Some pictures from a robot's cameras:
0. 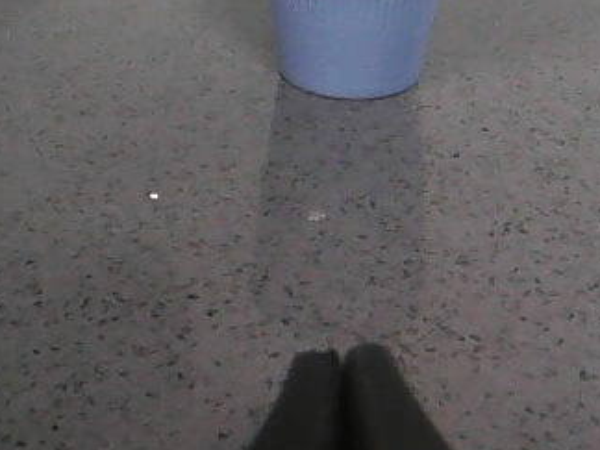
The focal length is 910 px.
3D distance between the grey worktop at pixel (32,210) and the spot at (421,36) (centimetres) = 15.4
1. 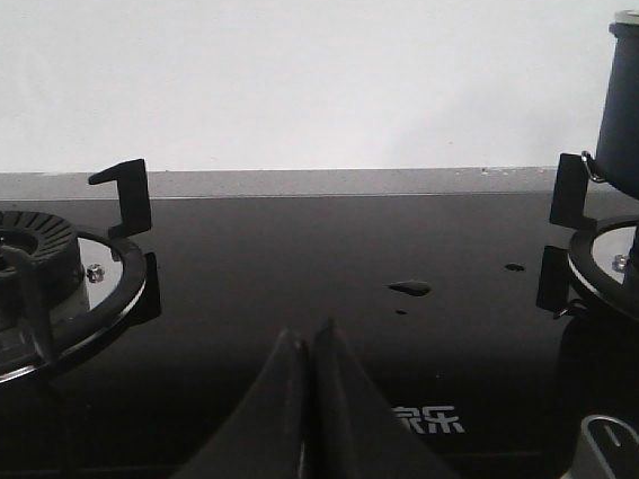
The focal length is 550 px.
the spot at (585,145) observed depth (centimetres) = 57.4
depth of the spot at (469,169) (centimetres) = 56.7
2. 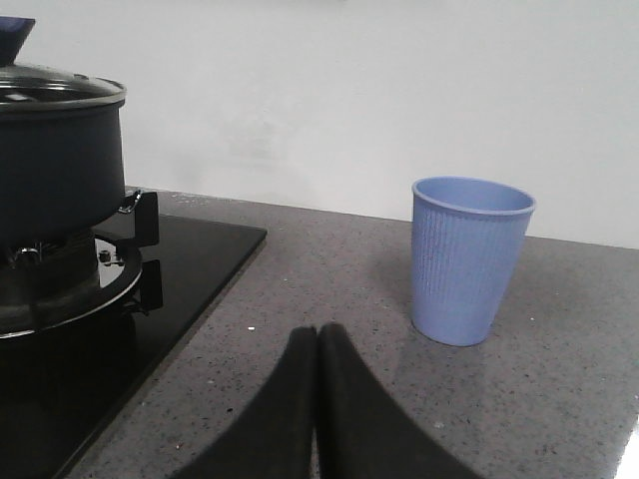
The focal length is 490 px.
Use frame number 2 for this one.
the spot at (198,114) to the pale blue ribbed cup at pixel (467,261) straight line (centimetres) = 39.7
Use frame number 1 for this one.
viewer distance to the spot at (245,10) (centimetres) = 49.7
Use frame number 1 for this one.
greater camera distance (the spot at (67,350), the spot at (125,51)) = spot at (125,51)
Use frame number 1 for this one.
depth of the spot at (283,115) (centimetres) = 53.8
